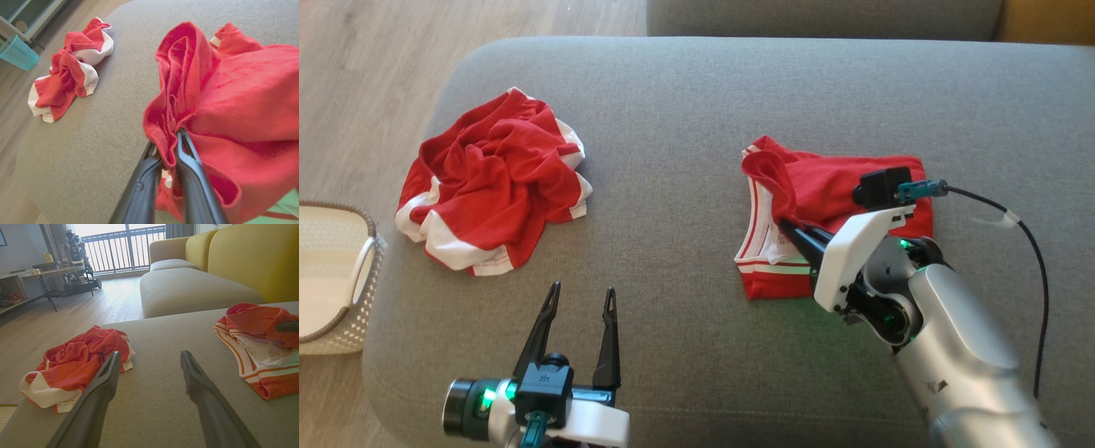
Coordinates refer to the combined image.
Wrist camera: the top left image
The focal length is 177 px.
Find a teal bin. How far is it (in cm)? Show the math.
Pixel: (17, 52)
Opposite edges: (10, 63), (27, 45)
Span in the image = sqrt((27 - 10)^2 + (63 - 45)^2) = 25 px
True span: about 21.4 cm
Depth = focal length * true span / span in the image = 177 * 21.4 / 25 = 151.5 cm
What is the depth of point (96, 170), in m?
0.234
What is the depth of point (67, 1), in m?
1.966
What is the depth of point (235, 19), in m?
0.225
